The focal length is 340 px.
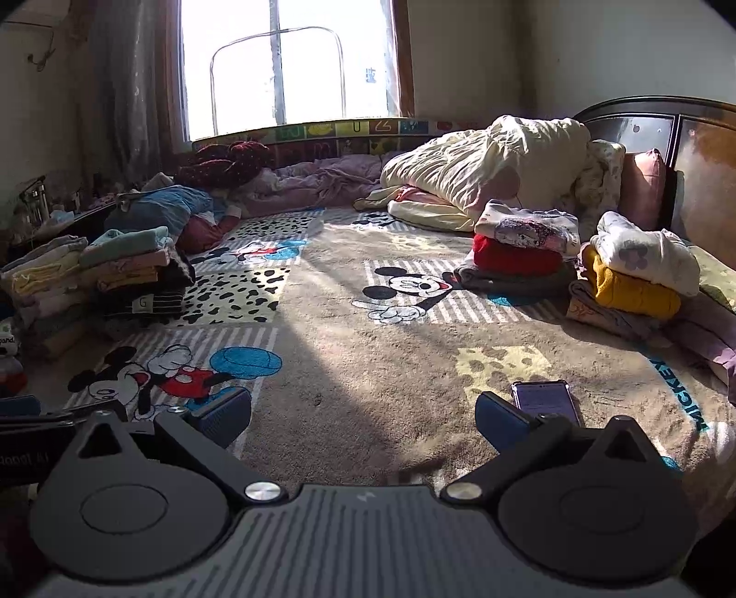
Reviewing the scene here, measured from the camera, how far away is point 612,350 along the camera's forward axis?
434 millimetres

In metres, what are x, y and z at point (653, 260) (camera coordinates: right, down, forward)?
(0.462, -0.080, 0.395)

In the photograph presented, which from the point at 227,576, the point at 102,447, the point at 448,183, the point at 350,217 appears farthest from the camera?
the point at 350,217

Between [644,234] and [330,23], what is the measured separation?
1.920 m

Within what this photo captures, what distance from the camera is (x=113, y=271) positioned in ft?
1.771

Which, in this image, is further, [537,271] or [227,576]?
[537,271]

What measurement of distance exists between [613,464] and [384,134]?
192.7 centimetres

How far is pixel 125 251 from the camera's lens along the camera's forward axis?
55.2cm

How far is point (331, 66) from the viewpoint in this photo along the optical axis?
5.099 ft

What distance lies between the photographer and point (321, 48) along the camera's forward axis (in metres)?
1.497

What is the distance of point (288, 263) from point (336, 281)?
18.8 centimetres

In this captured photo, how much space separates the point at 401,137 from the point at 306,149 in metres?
0.526

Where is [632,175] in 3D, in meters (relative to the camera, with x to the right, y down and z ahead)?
(0.837, -0.422, 0.757)

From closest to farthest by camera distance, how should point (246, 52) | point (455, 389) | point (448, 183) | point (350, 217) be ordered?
point (455, 389), point (448, 183), point (350, 217), point (246, 52)

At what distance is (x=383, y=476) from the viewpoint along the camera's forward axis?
306 millimetres

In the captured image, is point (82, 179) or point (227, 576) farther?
point (82, 179)

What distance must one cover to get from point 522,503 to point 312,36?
2.140m

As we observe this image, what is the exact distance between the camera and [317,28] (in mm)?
1432

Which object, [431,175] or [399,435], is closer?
[399,435]

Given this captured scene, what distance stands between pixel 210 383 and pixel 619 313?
0.656 metres

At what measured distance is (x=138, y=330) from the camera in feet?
1.888

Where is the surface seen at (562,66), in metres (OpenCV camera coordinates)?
(0.997, -1.220, 1.169)

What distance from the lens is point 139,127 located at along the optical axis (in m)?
1.482
